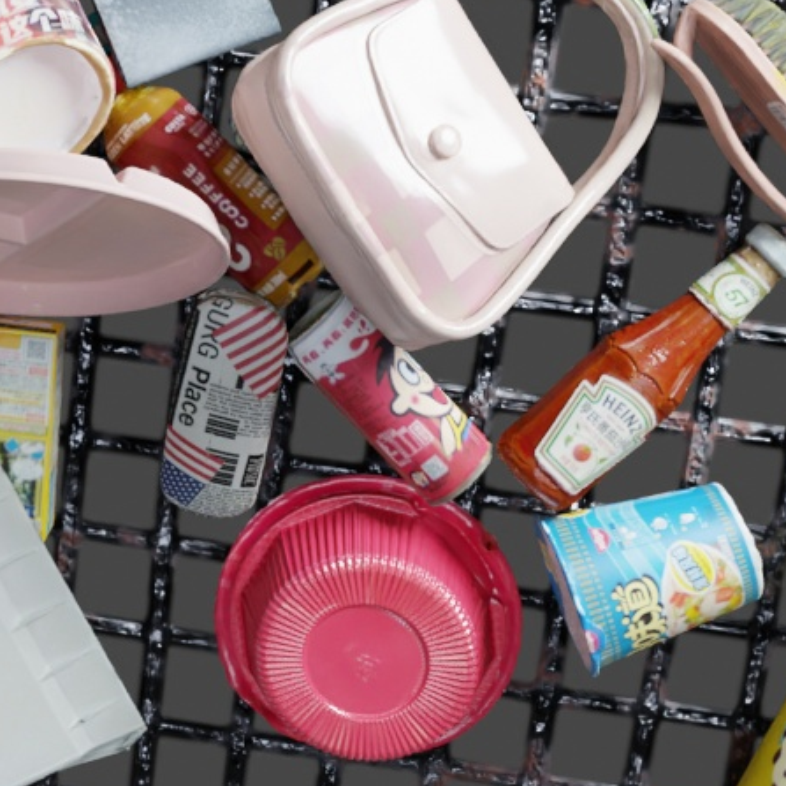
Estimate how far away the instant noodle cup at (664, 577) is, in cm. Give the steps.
Endpoints: (559, 602), (752, 533)
Actual size ≈ 12.1 cm
Size in pixels = √((752 - 559)² + (602 - 533)²) = 205 px
Focal length ≈ 1610 px
Depth = focal length · actual size / size in pixels = 1610 · 12.1 / 205 = 95.0 cm
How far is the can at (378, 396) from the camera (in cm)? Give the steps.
Endpoints: (307, 311), (472, 485)
Actual size ≈ 14.4 cm
Size in pixels = √((472 - 307)² + (485 - 311)²) = 240 px
Depth = focal length · actual size / size in pixels = 1610 · 14.4 / 240 = 96.6 cm
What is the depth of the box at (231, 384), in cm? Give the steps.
Endpoints: (249, 293), (200, 515)
Actual size ≈ 13.7 cm
Size in pixels = √((249 - 200)² + (515 - 293)²) = 227 px
Depth = focal length · actual size / size in pixels = 1610 · 13.7 / 227 = 97.2 cm
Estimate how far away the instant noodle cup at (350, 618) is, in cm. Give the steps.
Endpoints: (216, 618), (521, 618)
Actual size ≈ 18.8 cm
Size in pixels = 521 - 216 = 305 px
Depth = focal length · actual size / size in pixels = 1610 · 18.8 / 305 = 99.2 cm
